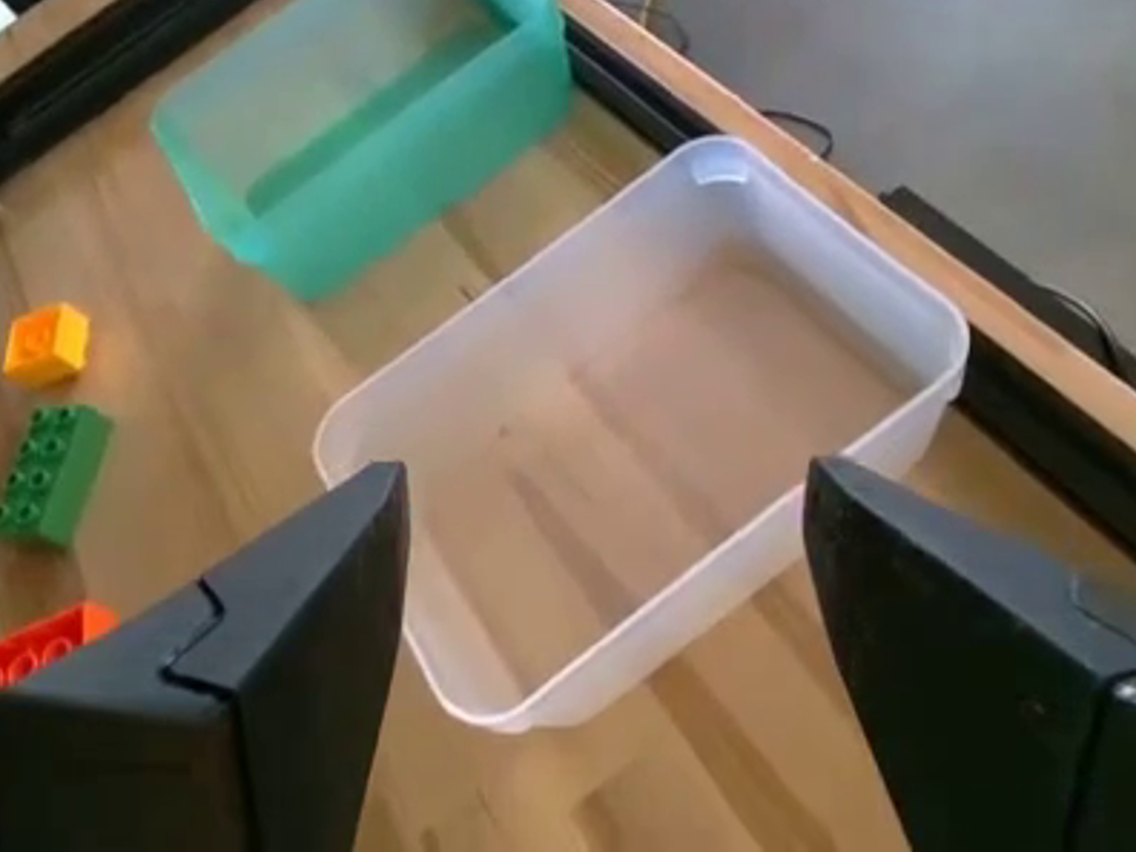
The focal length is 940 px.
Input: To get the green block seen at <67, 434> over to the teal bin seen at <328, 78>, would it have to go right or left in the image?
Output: right
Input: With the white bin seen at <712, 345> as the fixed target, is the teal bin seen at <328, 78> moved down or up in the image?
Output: down
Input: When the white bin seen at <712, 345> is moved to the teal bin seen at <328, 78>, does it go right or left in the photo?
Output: left
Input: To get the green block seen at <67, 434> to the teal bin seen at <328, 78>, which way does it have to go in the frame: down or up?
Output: up
